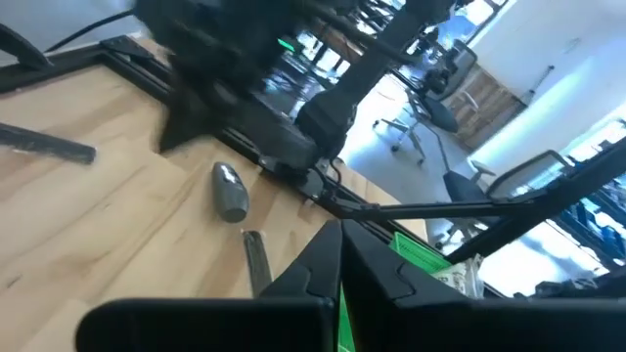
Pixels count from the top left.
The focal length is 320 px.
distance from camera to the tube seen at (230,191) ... 0.4 metres
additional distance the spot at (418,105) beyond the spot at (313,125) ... 2.8 metres
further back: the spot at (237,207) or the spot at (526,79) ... the spot at (526,79)
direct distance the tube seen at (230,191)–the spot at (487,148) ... 4.7 metres
